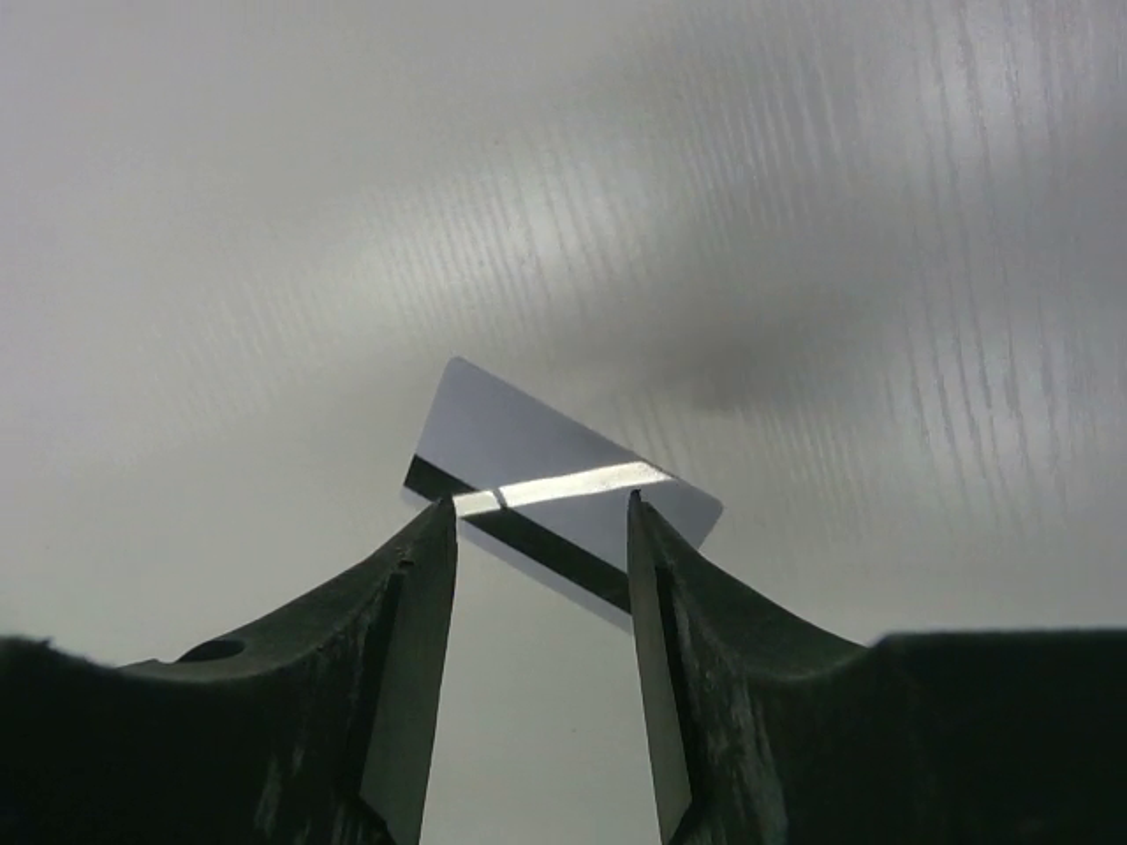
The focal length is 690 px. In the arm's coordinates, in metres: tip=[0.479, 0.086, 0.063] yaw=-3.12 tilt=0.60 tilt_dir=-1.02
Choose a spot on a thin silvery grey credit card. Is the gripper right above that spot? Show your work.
Thin silvery grey credit card: pixel (530, 476)
Going straight down, the gripper lands at: (601, 440)
Offset right in the picture: about -0.021 m
Offset up in the picture: about -0.014 m
Picture right, in the arm's axes = (cos(yaw), sin(yaw)) = (cos(-3.12), sin(-3.12)) = (-1.000, -0.022)
Picture up, in the arm's axes = (-sin(yaw), cos(yaw)) = (0.022, -1.000)
Move = offset right * picture right + offset up * picture up = -0.021 * (-1.000, -0.022) + (-0.014) * (0.022, -1.000) = (0.021, 0.014) m
Target = tip + move = (0.479, 0.086) + (0.021, 0.014) = (0.500, 0.100) m
Distance to move = sqrt(0.021^2 + 0.014^2) = 0.025 m
Lined up (within 0.02 m)? 0.025 >= 0.02, so no
